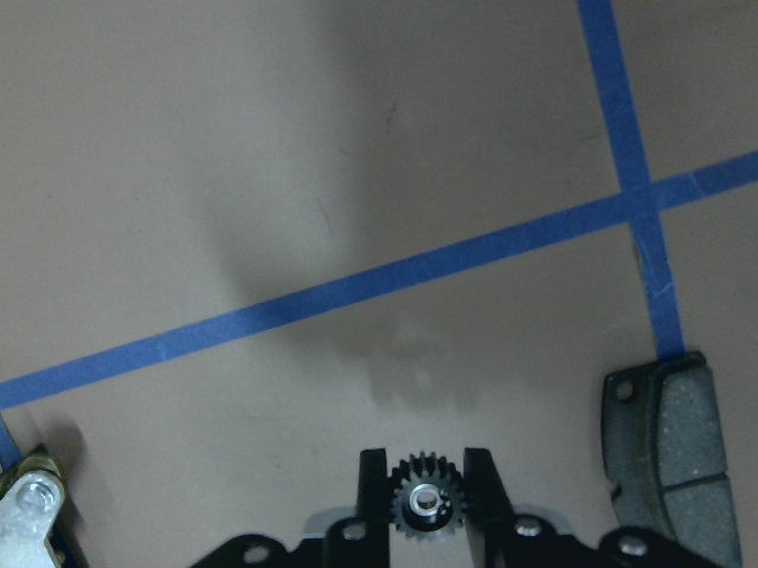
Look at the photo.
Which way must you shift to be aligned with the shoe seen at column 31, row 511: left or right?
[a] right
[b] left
b
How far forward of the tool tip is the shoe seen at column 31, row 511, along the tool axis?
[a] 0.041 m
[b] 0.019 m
b
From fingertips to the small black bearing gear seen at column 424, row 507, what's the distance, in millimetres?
8 mm.
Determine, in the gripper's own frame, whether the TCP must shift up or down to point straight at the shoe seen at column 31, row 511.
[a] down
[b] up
a
